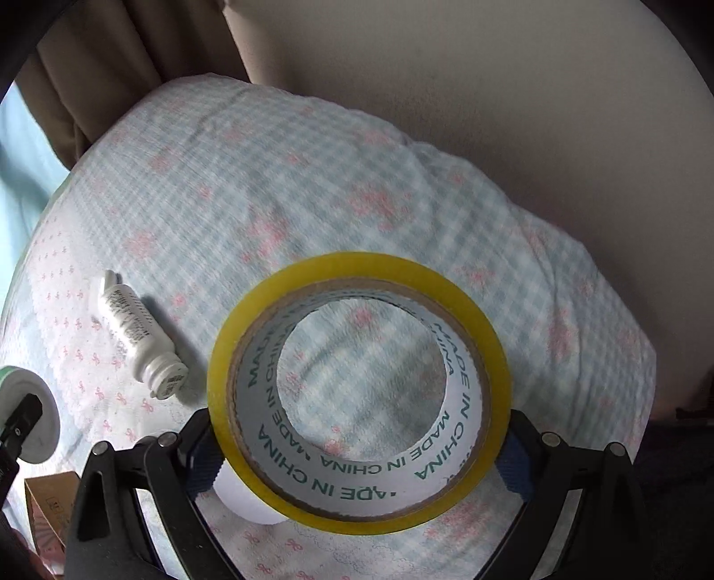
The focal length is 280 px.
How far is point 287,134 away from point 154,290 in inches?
9.37

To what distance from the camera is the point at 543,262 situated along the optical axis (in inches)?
9.48

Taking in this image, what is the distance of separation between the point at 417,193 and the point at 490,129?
210 millimetres

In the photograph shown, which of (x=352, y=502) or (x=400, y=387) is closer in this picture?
(x=352, y=502)

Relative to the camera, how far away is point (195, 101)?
307 millimetres

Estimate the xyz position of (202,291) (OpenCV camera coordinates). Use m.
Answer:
(-0.146, -0.014, 0.230)

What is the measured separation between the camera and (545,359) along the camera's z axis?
0.213 metres

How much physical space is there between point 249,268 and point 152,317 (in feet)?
0.358

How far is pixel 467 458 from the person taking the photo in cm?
7.4

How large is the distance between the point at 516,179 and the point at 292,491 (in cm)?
47.4

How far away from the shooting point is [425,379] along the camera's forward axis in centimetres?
21.4

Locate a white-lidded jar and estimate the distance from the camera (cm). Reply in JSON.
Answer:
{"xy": [255, 504], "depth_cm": 15.9}

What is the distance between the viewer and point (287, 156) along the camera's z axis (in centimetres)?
26.7

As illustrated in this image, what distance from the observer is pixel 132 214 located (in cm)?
24.9

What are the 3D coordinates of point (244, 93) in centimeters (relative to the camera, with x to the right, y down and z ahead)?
(-18.6, -35.0, 31.8)

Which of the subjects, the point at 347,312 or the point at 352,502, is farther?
the point at 347,312

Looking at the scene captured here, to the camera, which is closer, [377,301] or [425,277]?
[425,277]

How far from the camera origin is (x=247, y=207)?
248 millimetres
